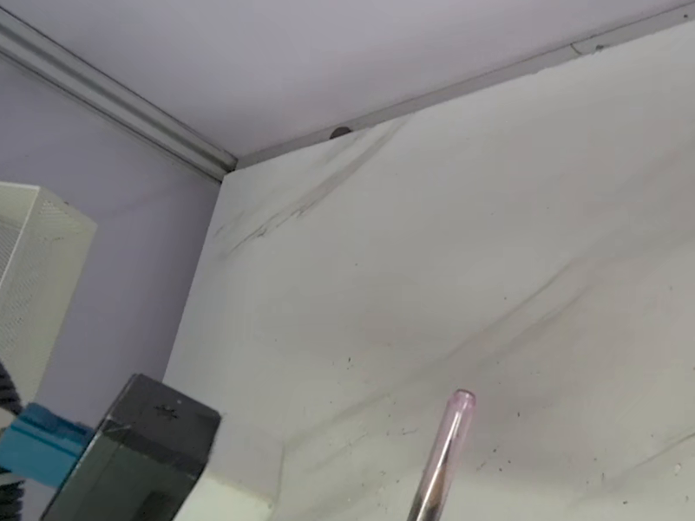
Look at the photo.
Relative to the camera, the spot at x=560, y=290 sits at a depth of 14.2 inches.
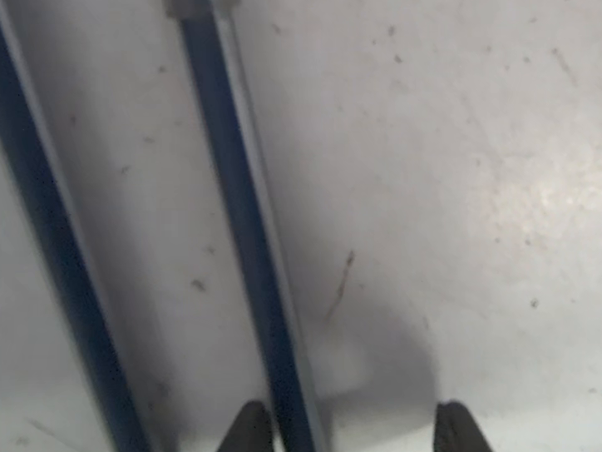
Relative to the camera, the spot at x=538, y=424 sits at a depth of 4.2 inches.
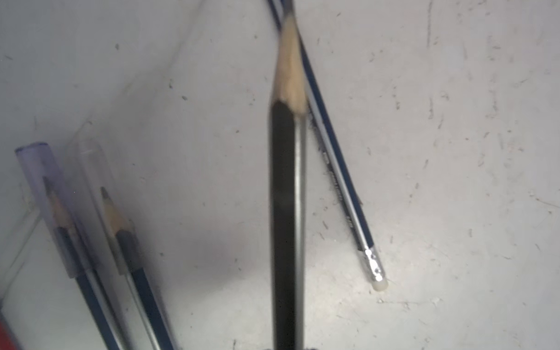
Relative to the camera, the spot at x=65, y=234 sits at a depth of 4.7 inches.
